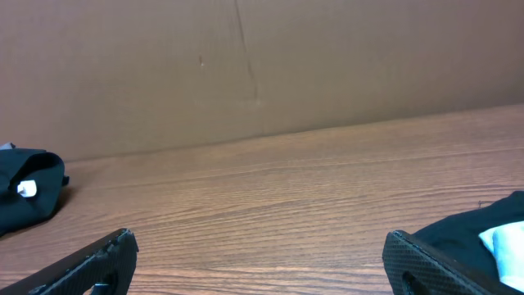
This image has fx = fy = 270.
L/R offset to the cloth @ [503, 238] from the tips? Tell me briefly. Best guess: 23.3 cm right.
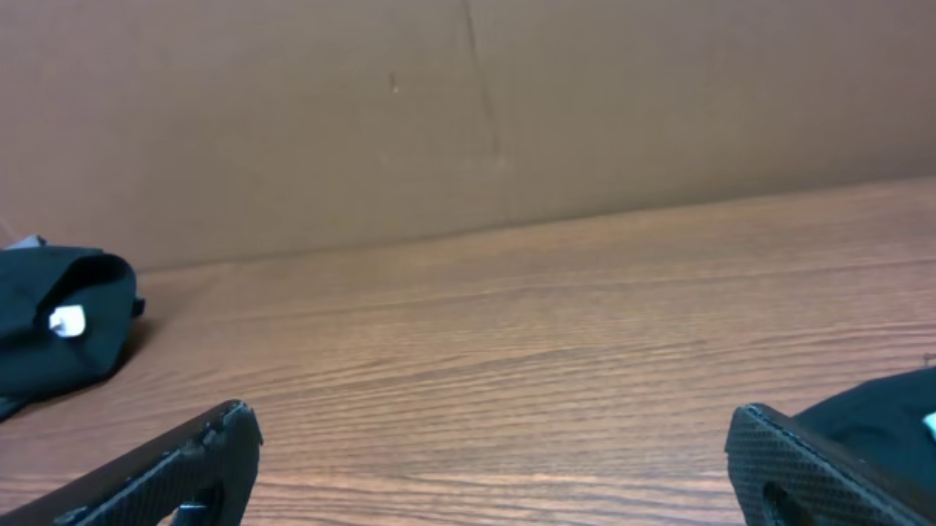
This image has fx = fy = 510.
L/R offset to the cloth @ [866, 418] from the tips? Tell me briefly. Best guess: 21.4 cm right.
